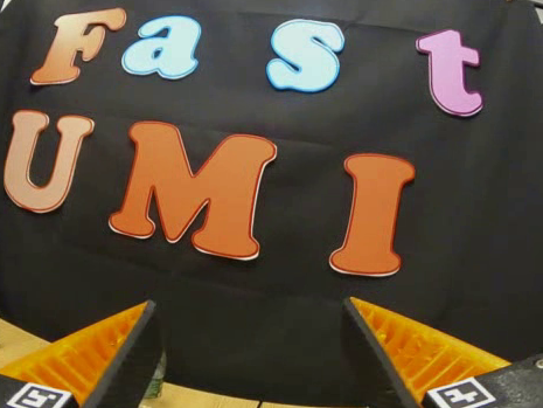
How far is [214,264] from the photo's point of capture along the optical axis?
0.776 meters

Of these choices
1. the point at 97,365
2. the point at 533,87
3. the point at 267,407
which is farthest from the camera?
the point at 533,87

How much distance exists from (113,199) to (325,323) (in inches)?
21.83

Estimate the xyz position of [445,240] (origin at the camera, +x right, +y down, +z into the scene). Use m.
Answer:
(0.371, 0.101, 0.742)

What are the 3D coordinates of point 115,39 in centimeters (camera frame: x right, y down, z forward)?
(-42.1, -48.7, 84.6)

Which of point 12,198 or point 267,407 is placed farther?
point 12,198

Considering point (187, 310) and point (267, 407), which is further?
point (187, 310)

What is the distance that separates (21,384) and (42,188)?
901mm

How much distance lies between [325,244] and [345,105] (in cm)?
34.1

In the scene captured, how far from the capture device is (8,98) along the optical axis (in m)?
0.851

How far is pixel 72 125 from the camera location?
2.670 ft

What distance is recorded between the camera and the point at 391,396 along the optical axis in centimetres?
8.9

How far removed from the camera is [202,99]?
80.4 centimetres

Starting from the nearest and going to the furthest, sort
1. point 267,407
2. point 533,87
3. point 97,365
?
point 97,365 → point 267,407 → point 533,87

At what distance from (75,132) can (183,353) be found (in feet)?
2.110

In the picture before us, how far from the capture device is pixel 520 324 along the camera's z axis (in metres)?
0.693

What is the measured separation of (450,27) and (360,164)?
1.670 feet

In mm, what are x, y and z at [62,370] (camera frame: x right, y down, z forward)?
(-60, 61, 90)

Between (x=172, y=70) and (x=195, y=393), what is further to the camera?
(x=172, y=70)

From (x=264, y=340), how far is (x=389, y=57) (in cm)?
77.7

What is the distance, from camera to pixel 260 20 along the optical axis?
32.69 inches

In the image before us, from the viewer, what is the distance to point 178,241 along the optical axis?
78.3 centimetres

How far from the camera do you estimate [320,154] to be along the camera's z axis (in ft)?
2.552
